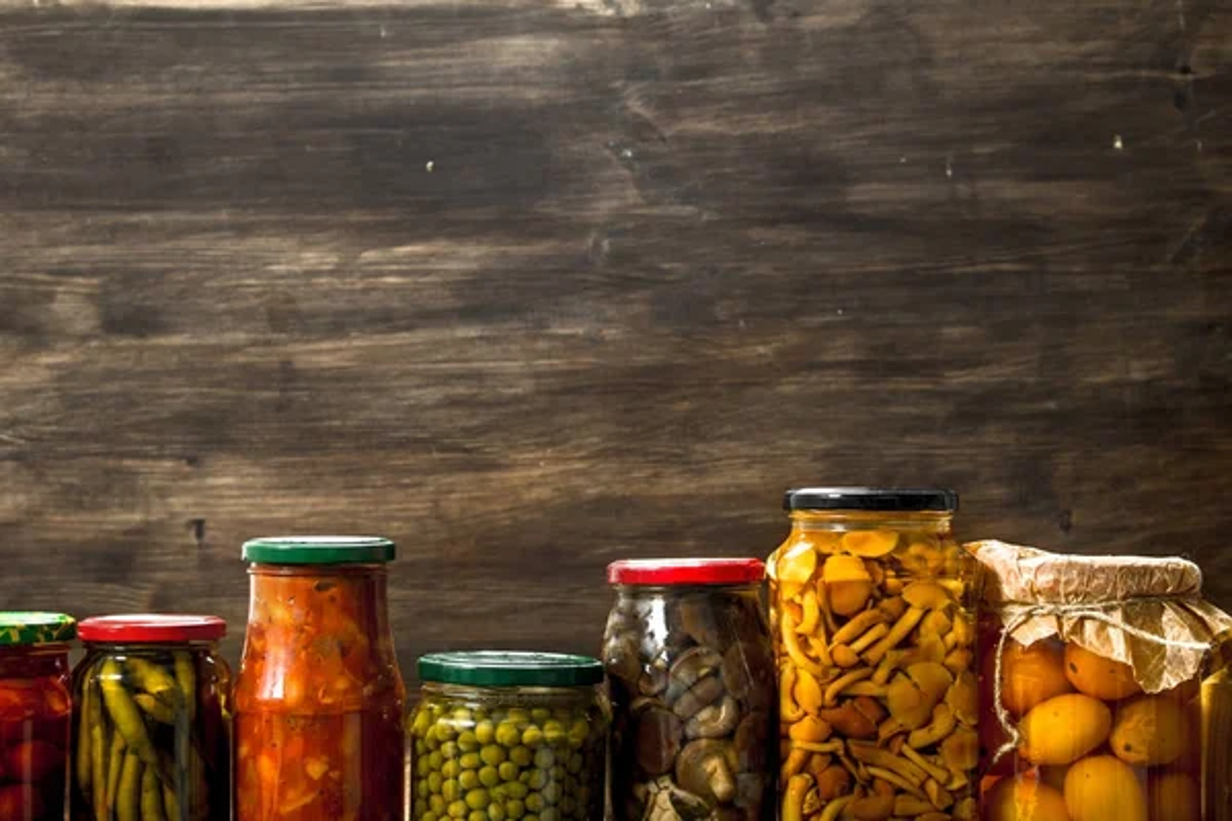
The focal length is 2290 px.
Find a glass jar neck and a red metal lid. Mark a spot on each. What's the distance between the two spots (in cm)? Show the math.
Glass jar neck: at (871, 520), depth ≈ 106.2 cm
Red metal lid: at (686, 571), depth ≈ 104.8 cm
Gap across the image ≈ 8.9 cm
Depth gap = 106.2 - 104.8 = 1.4 cm
Total distance = √(gap across the image² + depth gap²) = √(8.9² + 1.4²) = 9.0 cm
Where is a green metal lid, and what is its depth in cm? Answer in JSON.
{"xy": [510, 670], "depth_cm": 102.1}
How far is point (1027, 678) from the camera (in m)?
1.06
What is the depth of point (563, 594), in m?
1.22
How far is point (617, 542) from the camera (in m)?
1.22
